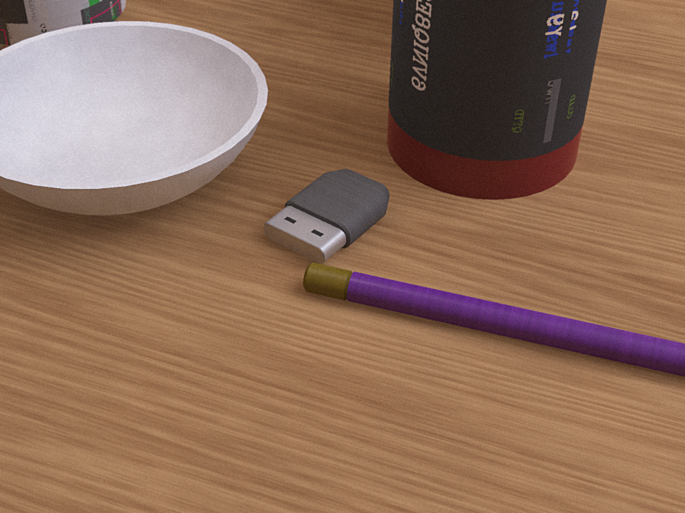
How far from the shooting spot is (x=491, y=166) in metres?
0.321

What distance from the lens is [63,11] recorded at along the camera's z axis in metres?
0.385

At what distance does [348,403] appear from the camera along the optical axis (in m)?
0.263

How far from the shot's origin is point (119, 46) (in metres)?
0.360

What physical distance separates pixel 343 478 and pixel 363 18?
0.232m

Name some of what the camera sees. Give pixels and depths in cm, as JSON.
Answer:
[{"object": "bowl", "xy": [123, 115], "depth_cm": 35.7}]

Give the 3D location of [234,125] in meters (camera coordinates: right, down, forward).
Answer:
(-0.035, -0.043, 0.336)

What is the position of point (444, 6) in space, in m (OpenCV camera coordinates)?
(0.029, -0.071, 0.293)

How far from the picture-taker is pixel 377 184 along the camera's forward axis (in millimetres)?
321

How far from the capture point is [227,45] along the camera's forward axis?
348mm

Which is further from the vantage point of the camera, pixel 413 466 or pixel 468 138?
pixel 468 138

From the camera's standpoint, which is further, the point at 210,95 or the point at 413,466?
the point at 210,95

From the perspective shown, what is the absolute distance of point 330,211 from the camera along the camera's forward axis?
30.8cm

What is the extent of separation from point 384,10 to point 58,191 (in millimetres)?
190

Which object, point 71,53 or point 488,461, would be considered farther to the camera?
point 71,53

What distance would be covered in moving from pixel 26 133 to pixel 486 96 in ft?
0.493

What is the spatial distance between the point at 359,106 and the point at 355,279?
10.3 cm

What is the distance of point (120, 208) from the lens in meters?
0.299
